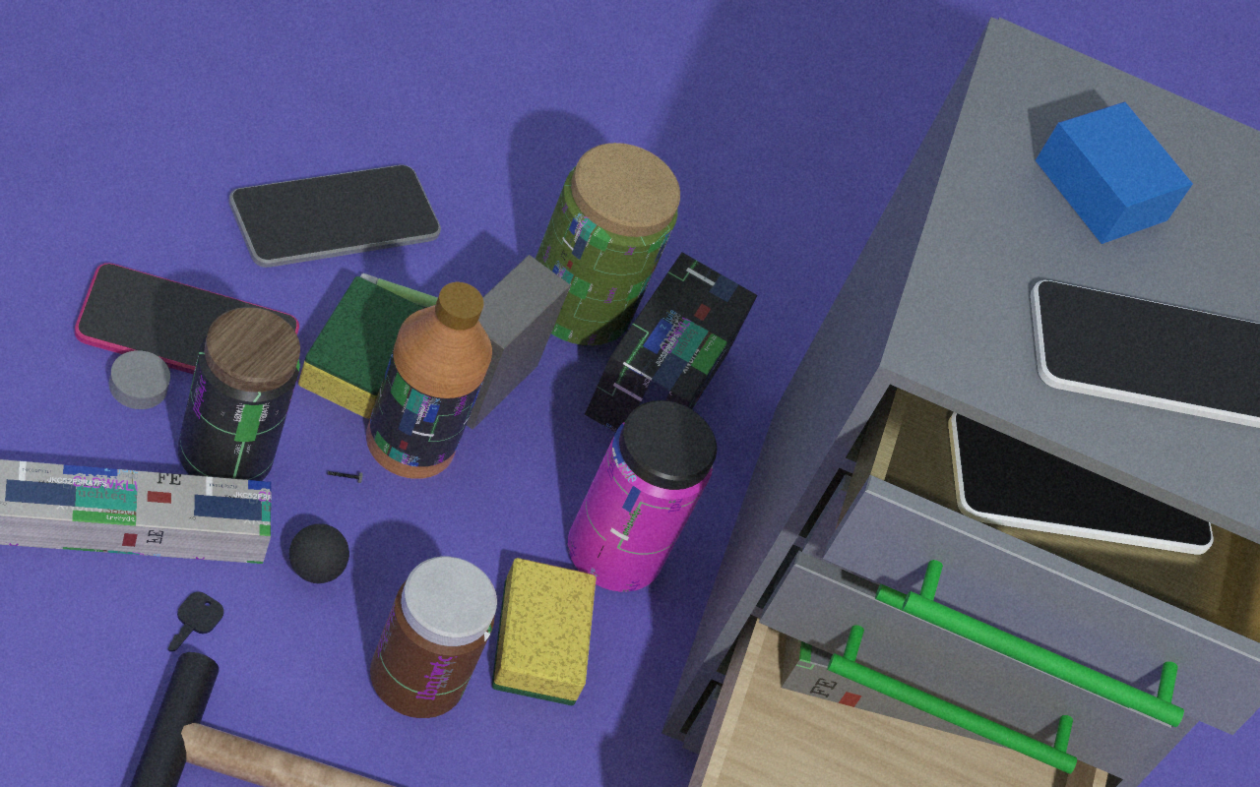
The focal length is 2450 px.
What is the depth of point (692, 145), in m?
1.977
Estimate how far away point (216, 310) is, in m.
1.738
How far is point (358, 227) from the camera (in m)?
1.819
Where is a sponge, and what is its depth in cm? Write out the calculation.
Position in the image: (544, 632)
Endpoints: (536, 697), (553, 566)
Size in the image = √((553 − 536)² + (697 − 566)²) = 132 px
Real size ≈ 9.2 cm
Depth = focal length × real size ÷ size in the image = 2450 × 9.2 ÷ 132 = 170.8 cm
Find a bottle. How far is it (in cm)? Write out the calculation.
Position in the image: (430, 385)
Endpoints: (387, 364), (476, 394)
Size in the image = √((476 − 387)² + (394 − 364)²) = 94 px
Real size ≈ 6.3 cm
Depth = focal length × real size ÷ size in the image = 2450 × 6.3 ÷ 94 = 164.2 cm
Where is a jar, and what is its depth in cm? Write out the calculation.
Position in the image: (433, 637)
Endpoints: (388, 617), (478, 657)
Size in the image = √((478 − 388)² + (657 − 617)²) = 98 px
Real size ≈ 6.2 cm
Depth = focal length × real size ÷ size in the image = 2450 × 6.2 ÷ 98 = 155.0 cm
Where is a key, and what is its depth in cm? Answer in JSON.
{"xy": [197, 617], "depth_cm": 159.4}
